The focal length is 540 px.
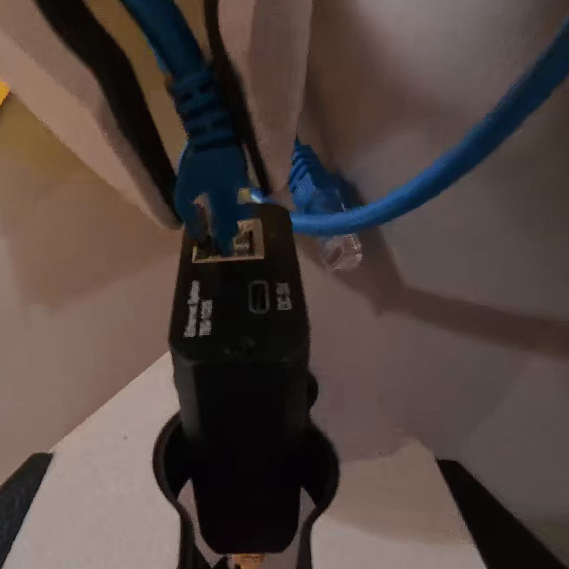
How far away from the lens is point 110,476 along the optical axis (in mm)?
83

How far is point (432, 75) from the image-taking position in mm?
164

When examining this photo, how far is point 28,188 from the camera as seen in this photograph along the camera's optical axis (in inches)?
13.75

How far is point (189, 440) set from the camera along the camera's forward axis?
0.284 feet

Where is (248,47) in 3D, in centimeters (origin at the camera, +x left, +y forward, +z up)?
(0.5, 8.3, 3.1)

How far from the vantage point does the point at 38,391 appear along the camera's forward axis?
34.2cm

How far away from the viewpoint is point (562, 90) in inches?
5.57

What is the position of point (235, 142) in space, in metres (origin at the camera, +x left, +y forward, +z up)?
(0.008, 0.094, 0.022)

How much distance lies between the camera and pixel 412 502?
0.08 metres

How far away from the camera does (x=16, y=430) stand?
0.37m

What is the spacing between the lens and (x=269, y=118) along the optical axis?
91mm
